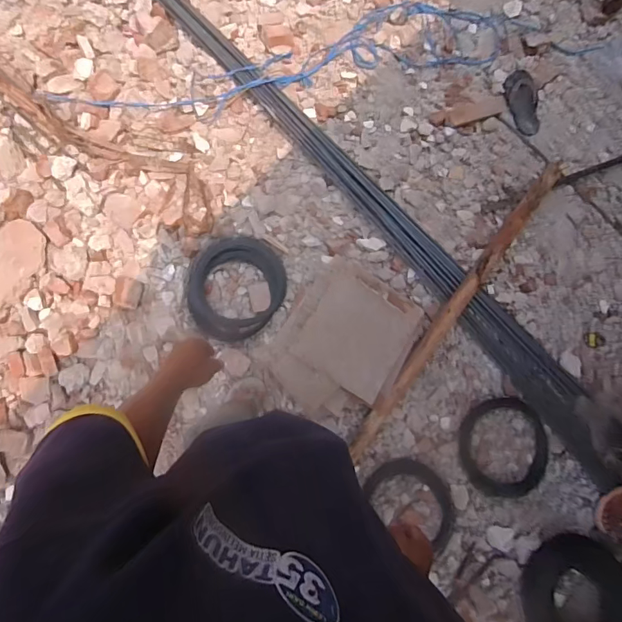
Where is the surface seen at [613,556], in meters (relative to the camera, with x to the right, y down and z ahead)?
(0.891, 0.726, 1.342)

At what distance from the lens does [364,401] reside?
4.323 ft

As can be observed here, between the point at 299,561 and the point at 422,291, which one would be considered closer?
the point at 299,561

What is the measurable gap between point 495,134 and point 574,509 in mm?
1269

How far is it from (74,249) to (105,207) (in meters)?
0.186

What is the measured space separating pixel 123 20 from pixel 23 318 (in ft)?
3.692

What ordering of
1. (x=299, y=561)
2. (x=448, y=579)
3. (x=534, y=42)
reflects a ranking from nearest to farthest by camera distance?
(x=299, y=561) → (x=448, y=579) → (x=534, y=42)

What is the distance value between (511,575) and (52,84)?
2219mm

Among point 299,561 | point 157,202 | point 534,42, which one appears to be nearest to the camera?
point 299,561

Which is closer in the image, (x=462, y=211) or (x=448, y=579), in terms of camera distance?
(x=448, y=579)

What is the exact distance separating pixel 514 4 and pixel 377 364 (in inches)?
57.93

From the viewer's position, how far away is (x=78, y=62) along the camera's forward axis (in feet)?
4.875

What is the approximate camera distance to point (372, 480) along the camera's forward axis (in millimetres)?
1353

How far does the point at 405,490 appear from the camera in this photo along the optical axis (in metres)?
1.351

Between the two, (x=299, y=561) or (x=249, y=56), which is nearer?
(x=299, y=561)

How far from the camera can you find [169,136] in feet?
4.800

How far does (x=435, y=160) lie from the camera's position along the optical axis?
1573mm

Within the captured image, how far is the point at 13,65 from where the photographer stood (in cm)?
143.6

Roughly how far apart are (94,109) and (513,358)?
5.509 ft

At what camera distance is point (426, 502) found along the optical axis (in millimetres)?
1344

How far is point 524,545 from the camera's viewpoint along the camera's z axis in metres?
1.352

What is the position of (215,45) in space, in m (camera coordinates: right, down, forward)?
(-0.345, -0.955, 1.510)

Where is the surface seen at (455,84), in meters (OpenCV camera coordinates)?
(0.526, -0.829, 1.601)
